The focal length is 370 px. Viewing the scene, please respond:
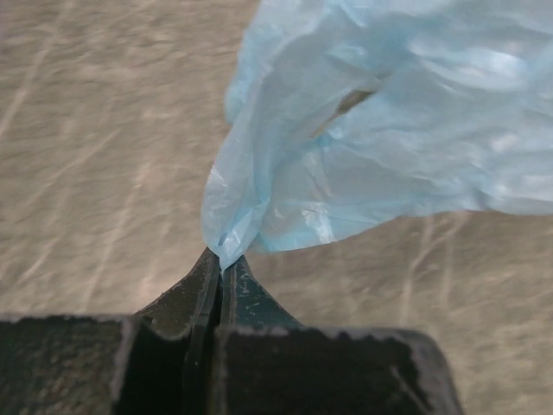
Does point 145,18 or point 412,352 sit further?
point 145,18

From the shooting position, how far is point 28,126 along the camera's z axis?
0.965 feet

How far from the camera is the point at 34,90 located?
0.992ft

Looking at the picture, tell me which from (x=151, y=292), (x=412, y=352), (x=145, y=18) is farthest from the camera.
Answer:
(x=145, y=18)

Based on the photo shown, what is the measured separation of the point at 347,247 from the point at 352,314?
0.051 metres

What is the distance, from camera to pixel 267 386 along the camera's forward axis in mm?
30

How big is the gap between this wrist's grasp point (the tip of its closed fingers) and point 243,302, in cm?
6.1

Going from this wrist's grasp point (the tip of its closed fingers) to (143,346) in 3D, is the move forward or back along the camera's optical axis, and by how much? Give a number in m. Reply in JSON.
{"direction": "back", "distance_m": 0.111}

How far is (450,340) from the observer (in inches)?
11.67

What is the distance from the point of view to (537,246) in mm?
325

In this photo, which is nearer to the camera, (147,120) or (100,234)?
(100,234)

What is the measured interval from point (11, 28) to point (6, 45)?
1.8cm

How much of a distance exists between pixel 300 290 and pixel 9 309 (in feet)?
0.720

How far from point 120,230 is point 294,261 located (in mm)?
139

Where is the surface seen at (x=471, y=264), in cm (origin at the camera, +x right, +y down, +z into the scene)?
(15.6, 4.6, 31.4)

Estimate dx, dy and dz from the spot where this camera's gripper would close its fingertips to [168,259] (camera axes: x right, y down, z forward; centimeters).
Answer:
(-6.5, 2.2, 13.5)

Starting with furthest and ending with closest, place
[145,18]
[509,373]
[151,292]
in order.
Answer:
1. [145,18]
2. [509,373]
3. [151,292]

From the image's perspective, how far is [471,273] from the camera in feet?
1.024

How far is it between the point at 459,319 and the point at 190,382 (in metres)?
0.298

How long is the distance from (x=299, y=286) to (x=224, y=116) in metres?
0.155

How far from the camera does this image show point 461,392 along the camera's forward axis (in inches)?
11.34

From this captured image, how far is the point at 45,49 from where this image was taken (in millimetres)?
313

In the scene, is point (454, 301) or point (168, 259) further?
point (454, 301)

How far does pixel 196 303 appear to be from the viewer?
0.086m

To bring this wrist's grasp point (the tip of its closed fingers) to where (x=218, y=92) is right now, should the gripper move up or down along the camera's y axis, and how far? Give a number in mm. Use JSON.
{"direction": "up", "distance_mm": 119}

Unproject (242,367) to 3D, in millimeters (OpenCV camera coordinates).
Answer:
(-3, 13, 31)

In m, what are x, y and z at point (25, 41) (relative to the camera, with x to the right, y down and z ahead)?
(-0.225, -0.149, 0.313)
